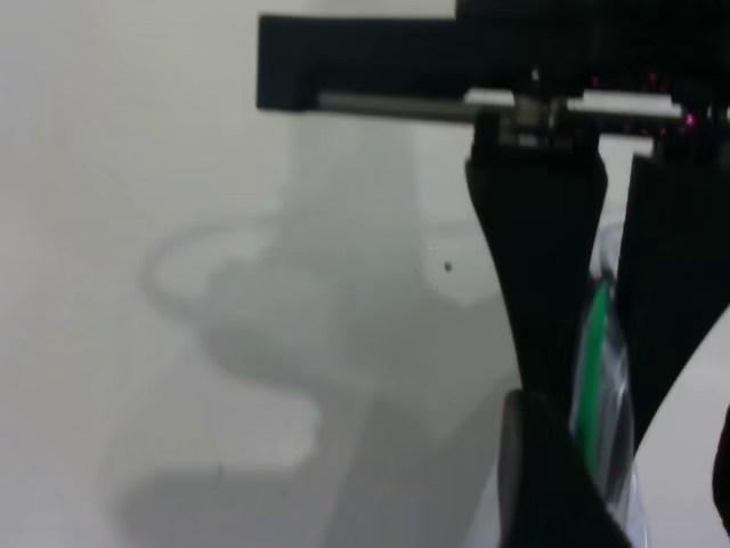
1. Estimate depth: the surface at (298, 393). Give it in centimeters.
31.5 cm
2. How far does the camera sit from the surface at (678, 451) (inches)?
13.3 in
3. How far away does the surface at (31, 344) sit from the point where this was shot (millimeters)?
305 mm
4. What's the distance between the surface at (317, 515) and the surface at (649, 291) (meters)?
0.198 m
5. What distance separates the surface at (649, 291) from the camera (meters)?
0.152 m
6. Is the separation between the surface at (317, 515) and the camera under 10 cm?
nope
